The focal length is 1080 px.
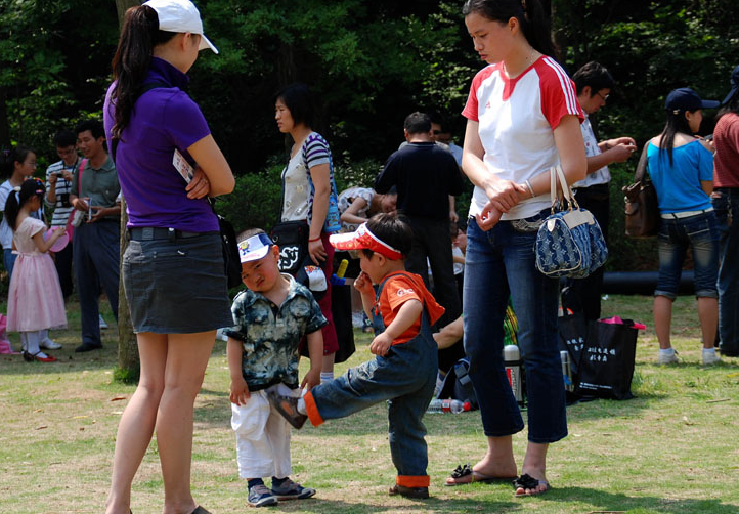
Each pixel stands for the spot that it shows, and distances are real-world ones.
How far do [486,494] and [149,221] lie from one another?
1937 mm

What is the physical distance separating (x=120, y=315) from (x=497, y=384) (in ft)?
13.5

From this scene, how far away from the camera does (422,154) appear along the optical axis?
26.0ft

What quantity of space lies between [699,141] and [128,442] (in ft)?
19.6

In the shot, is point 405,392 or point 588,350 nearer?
point 405,392

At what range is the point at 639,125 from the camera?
18.9m

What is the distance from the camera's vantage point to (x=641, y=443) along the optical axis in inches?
230

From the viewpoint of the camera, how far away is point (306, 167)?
7095 mm

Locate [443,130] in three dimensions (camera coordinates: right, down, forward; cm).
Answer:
(72, -122, 1048)

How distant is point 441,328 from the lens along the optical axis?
785 centimetres

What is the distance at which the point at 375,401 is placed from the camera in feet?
15.9

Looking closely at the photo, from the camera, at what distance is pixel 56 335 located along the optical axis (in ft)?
38.8

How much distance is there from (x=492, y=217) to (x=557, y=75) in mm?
668

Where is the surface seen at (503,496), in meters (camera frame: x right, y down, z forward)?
(0.59, 1.06, 4.79)

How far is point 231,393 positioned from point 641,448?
2.24 metres

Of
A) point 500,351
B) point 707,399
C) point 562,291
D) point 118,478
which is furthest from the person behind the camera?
point 562,291

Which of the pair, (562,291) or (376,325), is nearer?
(376,325)

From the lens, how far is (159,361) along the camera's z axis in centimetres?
430

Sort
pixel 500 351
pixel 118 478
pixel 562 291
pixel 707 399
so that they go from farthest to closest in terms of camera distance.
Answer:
pixel 562 291, pixel 707 399, pixel 500 351, pixel 118 478

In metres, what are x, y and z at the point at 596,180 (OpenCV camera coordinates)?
(1.74, -0.59, 8.30)

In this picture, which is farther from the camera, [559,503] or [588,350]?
[588,350]

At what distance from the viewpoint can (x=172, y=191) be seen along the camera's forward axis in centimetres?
418

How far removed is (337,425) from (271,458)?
5.81 ft
